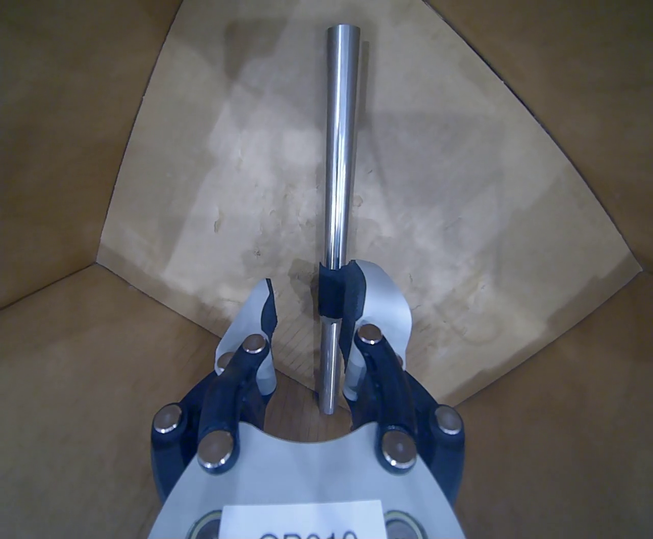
Q: Along the viewing direction, how far away is the steel rod at (341,152) (metres)? Roughly is fine.
A: 0.12 metres
Q: What's the depth to the point at (420,264) (metres)? Roughly is fine.
A: 0.16 metres
Q: From where this photo was taken, how far away is the point at (113,522) (metres)? Roughly is fine.
A: 0.09 metres
Q: What is the depth value of the point at (212,269) (metres)? Roughly is fine.
A: 0.17 metres
Q: Depth to the point at (405,275), please. Answer in metres. Roughly is fine.
A: 0.16 metres
